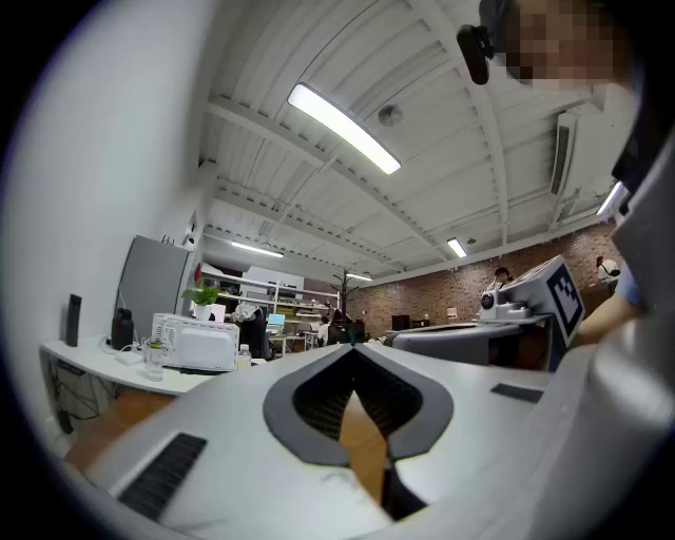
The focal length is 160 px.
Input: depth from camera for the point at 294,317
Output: about 3.71 m
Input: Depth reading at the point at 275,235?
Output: about 3.39 m
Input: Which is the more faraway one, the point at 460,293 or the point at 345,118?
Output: the point at 460,293
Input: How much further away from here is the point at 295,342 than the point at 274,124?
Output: about 2.31 m
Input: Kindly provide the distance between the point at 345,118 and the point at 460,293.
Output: about 4.59 m
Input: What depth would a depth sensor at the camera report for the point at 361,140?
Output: about 1.15 m
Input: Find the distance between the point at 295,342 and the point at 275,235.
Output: about 2.56 m
